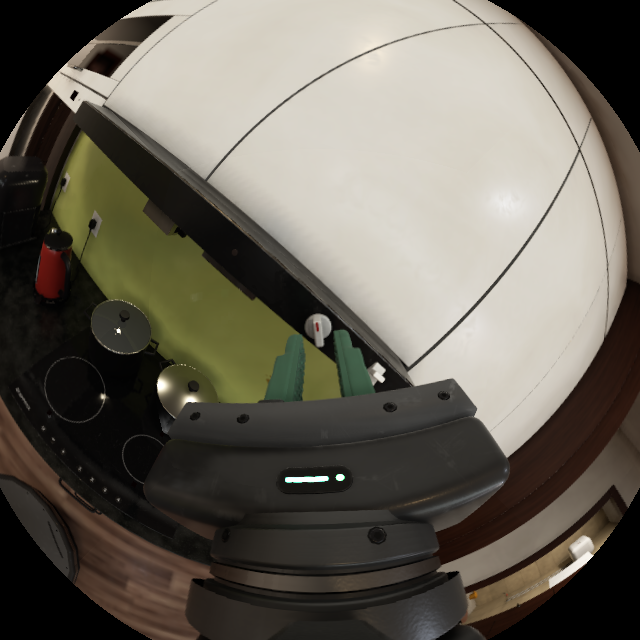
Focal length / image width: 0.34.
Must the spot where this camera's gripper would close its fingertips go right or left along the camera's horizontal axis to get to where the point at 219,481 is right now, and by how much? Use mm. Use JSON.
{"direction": "left", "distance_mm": 26}

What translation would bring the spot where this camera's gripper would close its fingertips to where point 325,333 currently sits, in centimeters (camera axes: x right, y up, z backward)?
(0.6, 0.6, -3.3)

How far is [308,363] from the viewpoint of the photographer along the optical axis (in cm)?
68.2

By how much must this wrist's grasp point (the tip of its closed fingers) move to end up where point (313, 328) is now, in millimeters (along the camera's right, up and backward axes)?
(-5, 11, -17)

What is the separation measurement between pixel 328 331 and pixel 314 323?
0.075 feet

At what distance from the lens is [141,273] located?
552 mm

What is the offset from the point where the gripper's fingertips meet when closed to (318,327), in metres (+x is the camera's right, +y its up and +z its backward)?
(0.000, 0.012, -0.015)

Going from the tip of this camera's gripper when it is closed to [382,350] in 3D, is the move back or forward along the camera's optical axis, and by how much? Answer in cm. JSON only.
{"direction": "forward", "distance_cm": 7.9}

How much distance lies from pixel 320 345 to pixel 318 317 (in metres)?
0.024

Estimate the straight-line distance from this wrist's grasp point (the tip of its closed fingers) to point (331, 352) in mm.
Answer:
52

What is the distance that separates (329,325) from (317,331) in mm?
18

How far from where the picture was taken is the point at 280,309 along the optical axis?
194 millimetres

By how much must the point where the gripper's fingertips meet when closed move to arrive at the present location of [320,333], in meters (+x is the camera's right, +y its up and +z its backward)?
(0.001, 0.007, -0.018)

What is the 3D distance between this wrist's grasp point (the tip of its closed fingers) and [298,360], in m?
0.038

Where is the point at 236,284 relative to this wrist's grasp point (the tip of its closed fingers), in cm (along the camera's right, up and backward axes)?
(-8.9, 5.6, -5.8)

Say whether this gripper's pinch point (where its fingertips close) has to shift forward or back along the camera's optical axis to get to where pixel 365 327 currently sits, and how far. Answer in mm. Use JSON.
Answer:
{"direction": "forward", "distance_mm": 106}

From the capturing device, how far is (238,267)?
179 millimetres

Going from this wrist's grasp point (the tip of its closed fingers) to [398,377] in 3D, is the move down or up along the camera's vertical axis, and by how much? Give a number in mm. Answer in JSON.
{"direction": "down", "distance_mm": 46}

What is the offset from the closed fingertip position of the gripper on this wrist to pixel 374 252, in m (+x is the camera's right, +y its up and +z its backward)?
(0.060, 0.092, -0.063)

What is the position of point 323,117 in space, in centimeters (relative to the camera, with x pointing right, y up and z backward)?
(0.4, 22.1, -16.5)
